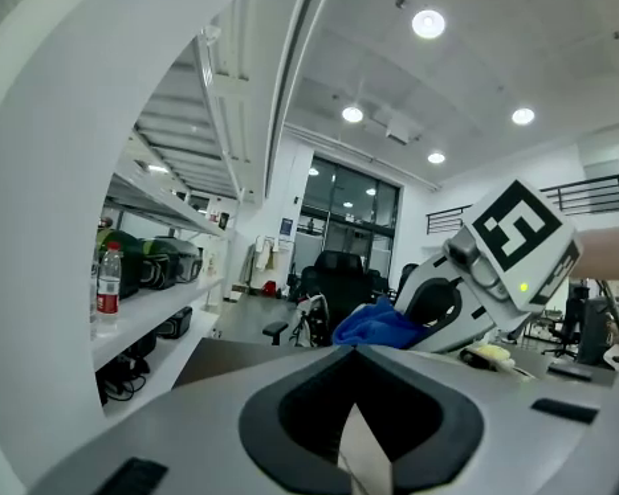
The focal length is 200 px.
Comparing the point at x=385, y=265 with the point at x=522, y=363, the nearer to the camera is the point at x=522, y=363.
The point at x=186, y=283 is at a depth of 4.3 ft.
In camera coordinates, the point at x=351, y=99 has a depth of 15.7 ft.
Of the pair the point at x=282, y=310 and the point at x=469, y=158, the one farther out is the point at x=469, y=158.
